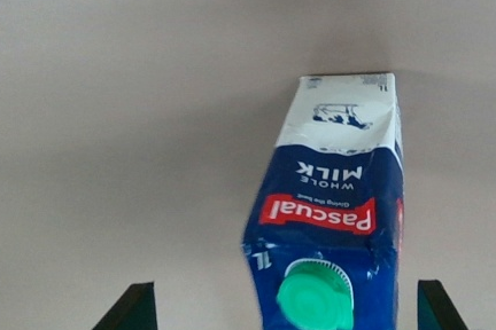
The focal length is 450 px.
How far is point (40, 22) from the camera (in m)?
0.37
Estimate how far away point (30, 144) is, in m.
0.42
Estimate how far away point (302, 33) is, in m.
0.34
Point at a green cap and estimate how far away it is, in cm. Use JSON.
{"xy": [315, 293], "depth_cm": 18.4}
